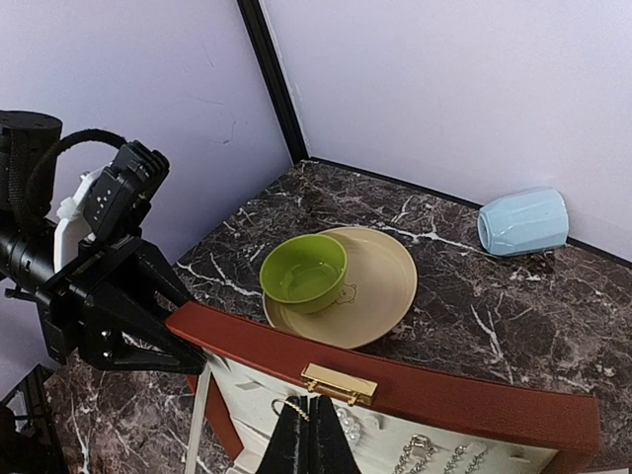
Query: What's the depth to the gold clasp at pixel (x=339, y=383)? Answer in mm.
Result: 128
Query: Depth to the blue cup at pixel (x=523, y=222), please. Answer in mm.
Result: 357
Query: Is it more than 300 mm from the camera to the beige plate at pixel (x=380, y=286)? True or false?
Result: true
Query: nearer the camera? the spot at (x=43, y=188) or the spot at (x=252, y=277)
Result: spot at (x=43, y=188)
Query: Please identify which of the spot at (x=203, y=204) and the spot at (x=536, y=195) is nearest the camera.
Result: spot at (x=536, y=195)
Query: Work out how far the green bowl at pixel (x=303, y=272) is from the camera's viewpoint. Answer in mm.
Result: 463
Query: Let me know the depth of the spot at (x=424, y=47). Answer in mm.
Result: 403
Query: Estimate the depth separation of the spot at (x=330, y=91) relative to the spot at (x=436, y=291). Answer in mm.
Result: 184
